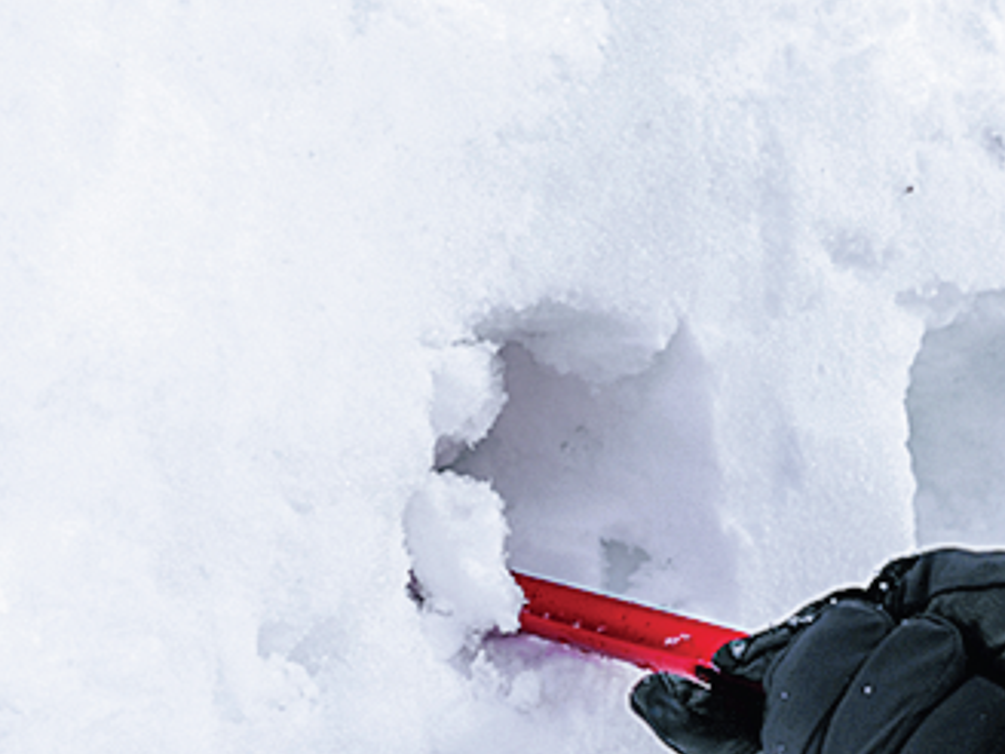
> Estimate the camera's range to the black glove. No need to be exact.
575 mm
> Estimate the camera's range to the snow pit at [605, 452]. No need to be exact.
739 mm
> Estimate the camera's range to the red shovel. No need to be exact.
663 mm
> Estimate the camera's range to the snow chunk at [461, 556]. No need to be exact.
656 mm
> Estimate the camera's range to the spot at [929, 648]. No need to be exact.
494 mm
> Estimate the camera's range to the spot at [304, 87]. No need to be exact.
668 mm
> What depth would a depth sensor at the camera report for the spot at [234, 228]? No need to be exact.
652 mm
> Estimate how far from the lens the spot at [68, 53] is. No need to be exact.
666 mm
